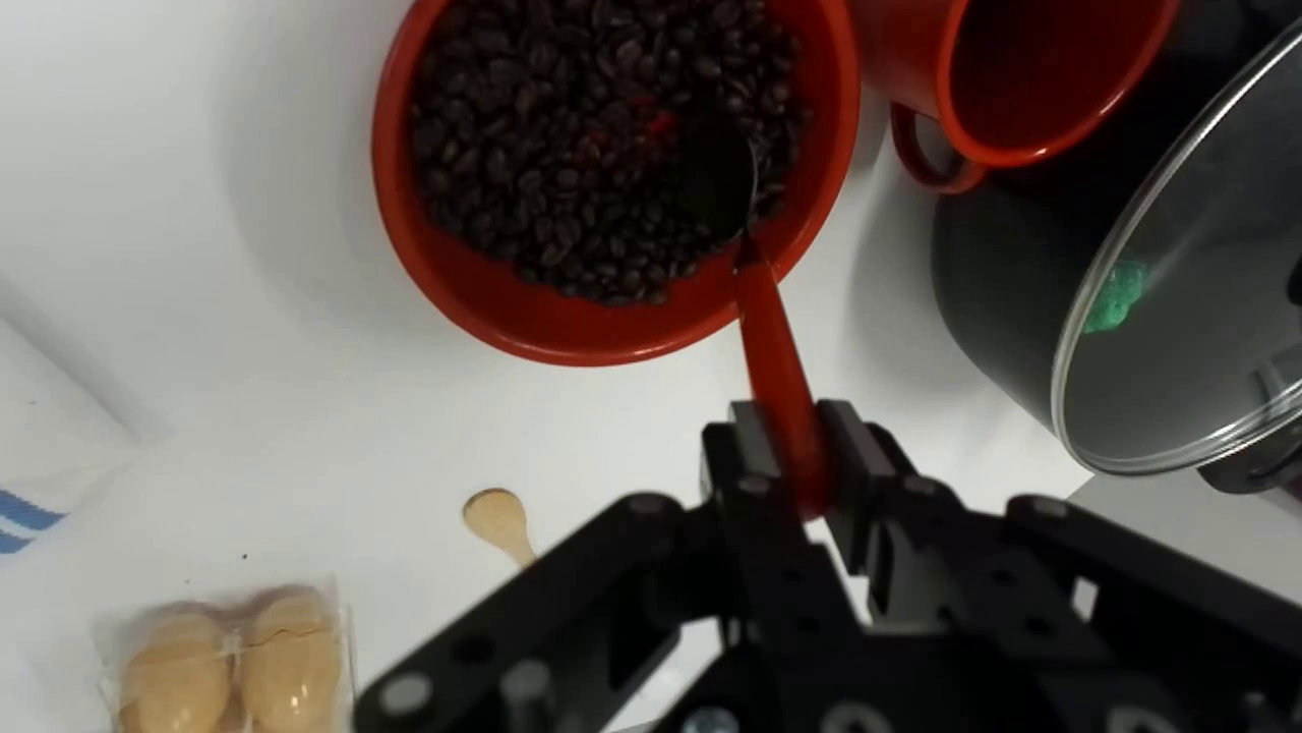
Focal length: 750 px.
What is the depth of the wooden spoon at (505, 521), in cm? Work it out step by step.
Actual span ≈ 2.9 cm
Edge pixels: (490, 544), (521, 501)
Span in pixels = √((521 - 490)² + (544 - 501)²) = 53 px
Depth = focal length × actual span / span in pixels = 750 × 2.9 / 53 = 41.0 cm
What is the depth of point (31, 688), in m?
0.357
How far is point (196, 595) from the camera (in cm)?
35.7
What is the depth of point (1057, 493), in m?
0.586
